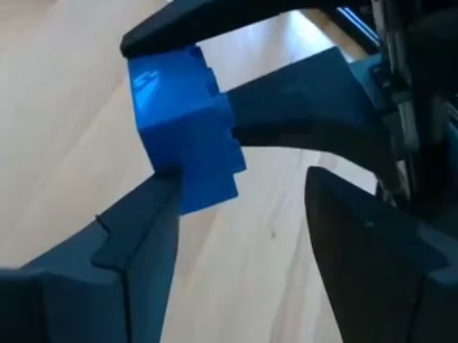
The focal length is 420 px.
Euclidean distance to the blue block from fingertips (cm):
2.8
